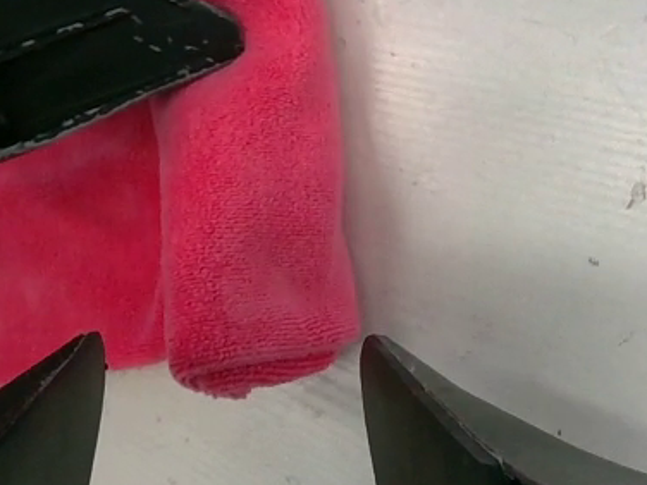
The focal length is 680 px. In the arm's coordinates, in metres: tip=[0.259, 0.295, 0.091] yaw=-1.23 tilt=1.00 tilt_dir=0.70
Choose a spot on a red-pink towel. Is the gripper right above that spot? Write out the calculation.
Red-pink towel: pixel (172, 229)
Where the gripper would land: (295, 341)
Gap right in the image ≈ -0.033 m
Gap up in the image ≈ 0.031 m
Image right, in the arm's axes = (cos(yaw), sin(yaw)) = (cos(-1.23), sin(-1.23)) = (0.334, -0.942)
Image up, in the arm's axes = (-sin(yaw), cos(yaw)) = (0.942, 0.334)
Move = gap right × image right + gap up × image up = -0.033 × (0.334, -0.942) + 0.031 × (0.942, 0.334) = (0.018, 0.041) m
Target = tip + move = (0.259, 0.295) + (0.018, 0.041) = (0.277, 0.336) m
Length of the move = √(0.018² + 0.041²) = 0.045 m
Lined up (within 0.02 m)? 0.045 ≥ 0.02, so no
